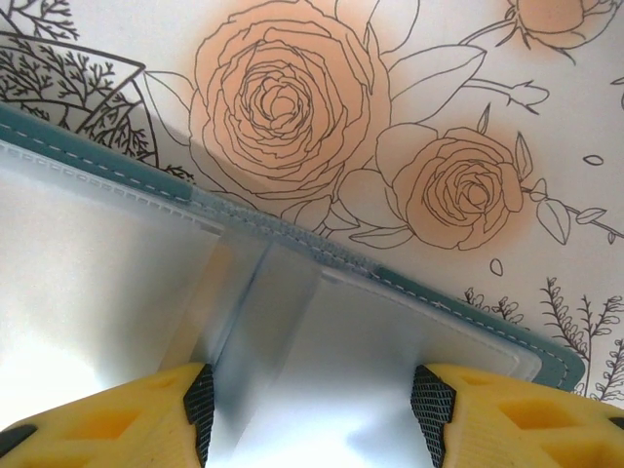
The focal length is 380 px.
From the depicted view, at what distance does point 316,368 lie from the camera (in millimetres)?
84

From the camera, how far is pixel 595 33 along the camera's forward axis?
72 mm

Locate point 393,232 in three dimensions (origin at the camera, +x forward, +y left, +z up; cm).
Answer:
(8.5, -1.7, 0.0)

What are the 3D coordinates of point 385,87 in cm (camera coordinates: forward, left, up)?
(7.6, -1.4, 2.9)

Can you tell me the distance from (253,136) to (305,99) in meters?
0.013

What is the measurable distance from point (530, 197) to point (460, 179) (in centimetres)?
1.6

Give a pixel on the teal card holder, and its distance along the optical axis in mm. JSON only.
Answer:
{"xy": [450, 327], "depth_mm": 85}

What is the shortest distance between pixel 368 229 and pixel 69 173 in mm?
61

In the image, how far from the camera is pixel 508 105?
0.251 feet

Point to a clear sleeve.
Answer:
(293, 352)

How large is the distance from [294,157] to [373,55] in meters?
0.025

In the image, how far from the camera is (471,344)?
8.7cm

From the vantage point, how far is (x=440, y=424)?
0.081 meters

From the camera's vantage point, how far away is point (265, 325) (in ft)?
0.267

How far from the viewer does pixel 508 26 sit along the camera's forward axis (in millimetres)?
72

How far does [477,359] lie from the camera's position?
0.088 meters
